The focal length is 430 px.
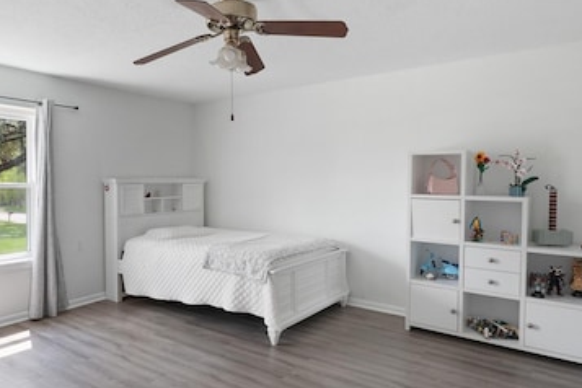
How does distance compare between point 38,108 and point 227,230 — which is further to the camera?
point 227,230

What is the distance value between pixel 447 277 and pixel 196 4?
325 centimetres

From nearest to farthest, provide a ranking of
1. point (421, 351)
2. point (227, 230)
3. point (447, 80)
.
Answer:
1. point (421, 351)
2. point (447, 80)
3. point (227, 230)

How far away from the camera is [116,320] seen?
3945 mm

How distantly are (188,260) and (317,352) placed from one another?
57.6 inches

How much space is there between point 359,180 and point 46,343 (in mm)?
3335

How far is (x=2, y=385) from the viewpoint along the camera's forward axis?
2580mm

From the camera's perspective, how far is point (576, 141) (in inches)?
149

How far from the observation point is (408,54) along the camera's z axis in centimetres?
388

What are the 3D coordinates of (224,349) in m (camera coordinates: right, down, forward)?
(-0.56, 1.24, 3.40)

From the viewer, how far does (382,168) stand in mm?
4545

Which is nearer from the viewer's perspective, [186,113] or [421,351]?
[421,351]

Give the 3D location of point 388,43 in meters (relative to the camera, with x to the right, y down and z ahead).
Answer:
(0.72, -1.18, 3.54)

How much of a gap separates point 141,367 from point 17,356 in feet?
3.36

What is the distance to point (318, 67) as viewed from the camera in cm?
418

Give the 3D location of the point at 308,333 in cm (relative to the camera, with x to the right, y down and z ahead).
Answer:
(12, 122, 386)

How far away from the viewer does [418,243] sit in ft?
13.8

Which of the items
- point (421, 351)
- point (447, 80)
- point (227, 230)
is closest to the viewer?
point (421, 351)

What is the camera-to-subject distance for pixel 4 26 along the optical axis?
270 cm

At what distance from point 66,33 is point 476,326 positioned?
13.0ft

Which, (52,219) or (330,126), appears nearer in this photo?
(52,219)

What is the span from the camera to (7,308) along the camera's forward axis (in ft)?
12.2

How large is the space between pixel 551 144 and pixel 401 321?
1.96 metres
